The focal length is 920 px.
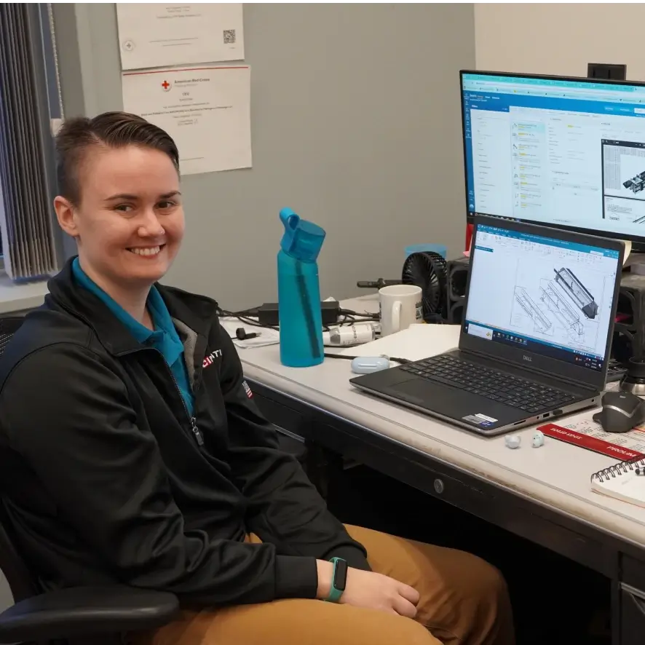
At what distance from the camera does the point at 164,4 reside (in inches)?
78.2

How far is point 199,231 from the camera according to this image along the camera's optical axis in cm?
216

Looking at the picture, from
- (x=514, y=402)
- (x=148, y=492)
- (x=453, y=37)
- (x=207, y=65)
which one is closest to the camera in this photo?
(x=148, y=492)

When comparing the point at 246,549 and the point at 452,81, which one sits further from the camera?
the point at 452,81

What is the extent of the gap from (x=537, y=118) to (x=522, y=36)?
692mm

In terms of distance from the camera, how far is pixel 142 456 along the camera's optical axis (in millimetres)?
1259

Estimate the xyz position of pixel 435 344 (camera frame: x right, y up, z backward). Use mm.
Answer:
(224, -44, -1824)

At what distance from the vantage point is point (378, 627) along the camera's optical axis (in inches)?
49.9

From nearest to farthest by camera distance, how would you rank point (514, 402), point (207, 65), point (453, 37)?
1. point (514, 402)
2. point (207, 65)
3. point (453, 37)

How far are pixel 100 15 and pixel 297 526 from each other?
114cm

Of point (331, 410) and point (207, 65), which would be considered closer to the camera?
point (331, 410)

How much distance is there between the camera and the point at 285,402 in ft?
5.64

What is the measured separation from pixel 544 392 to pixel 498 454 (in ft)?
0.73

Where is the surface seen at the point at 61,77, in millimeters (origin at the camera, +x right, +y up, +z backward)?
(-550, 516, -1947)

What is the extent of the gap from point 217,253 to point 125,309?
0.81m

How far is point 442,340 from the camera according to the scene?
1.84 m

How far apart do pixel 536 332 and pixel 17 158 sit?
1152 millimetres

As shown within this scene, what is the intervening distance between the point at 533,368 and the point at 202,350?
0.58 meters

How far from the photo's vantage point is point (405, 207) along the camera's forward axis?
250 cm

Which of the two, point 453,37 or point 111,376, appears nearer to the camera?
point 111,376

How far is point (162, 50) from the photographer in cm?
200

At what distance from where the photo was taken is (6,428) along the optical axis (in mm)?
1194

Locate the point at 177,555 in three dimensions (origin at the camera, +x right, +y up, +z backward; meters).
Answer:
(-0.20, -0.31, -1.24)
